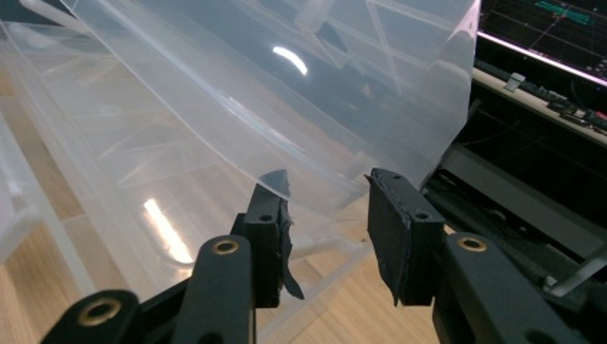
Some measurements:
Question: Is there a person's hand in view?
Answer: No, there's no hand in view.

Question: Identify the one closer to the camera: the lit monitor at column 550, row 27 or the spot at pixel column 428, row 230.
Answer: the spot at pixel column 428, row 230

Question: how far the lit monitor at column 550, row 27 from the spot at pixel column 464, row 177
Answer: 704 mm

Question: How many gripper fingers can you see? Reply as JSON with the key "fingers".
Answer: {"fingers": 2}

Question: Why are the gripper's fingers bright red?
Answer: They aren't red, the gripper's fingers are black.

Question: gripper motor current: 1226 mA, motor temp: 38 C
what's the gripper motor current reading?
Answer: The gripper motor current is 1226 mA.

